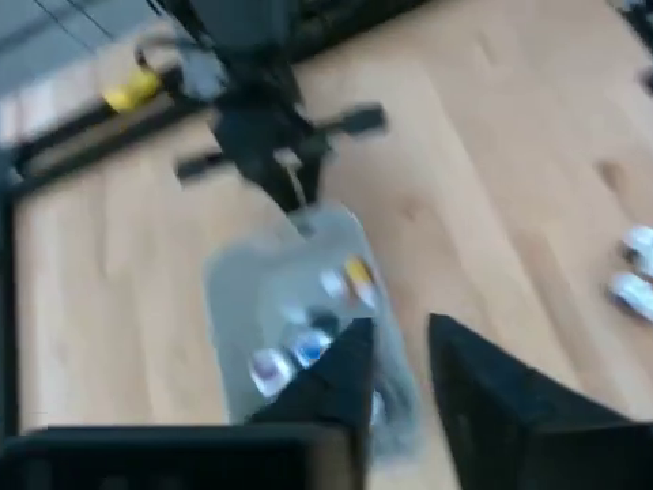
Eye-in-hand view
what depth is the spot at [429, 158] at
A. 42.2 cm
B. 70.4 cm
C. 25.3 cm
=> A. 42.2 cm
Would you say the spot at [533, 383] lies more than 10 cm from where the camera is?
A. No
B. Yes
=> A. No
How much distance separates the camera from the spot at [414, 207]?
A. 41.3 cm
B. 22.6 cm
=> A. 41.3 cm
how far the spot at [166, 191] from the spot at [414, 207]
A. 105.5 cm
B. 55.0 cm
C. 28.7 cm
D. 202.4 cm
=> C. 28.7 cm
